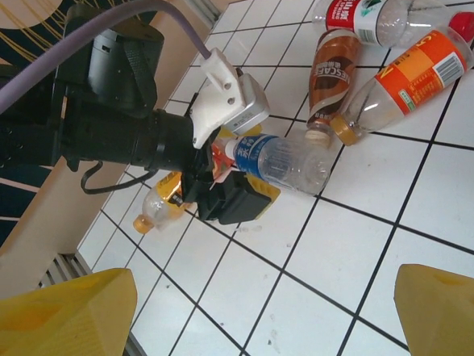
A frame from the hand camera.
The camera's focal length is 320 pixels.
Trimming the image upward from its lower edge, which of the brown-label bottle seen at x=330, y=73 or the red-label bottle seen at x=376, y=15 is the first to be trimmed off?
The brown-label bottle.

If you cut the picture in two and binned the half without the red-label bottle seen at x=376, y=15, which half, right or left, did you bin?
Left.

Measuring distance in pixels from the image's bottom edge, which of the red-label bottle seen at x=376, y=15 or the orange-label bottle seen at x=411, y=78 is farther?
The red-label bottle.

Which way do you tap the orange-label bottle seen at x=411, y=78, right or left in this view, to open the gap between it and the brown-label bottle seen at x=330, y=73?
Right.

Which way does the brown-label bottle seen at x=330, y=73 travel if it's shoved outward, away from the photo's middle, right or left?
Right.

